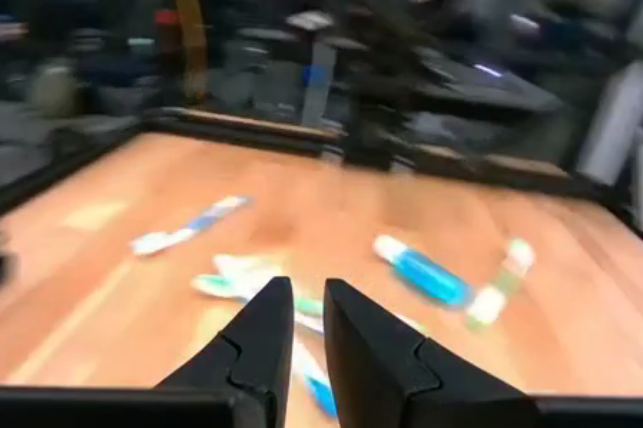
(1) Would moving right or moving left take the gripper away from the white cap at <390, 246>?
(A) right (B) left
Solution: (B) left
(2) Does the blue bottle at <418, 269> show up to the left of the hand in the frame?
(A) No (B) Yes
Solution: (A) No
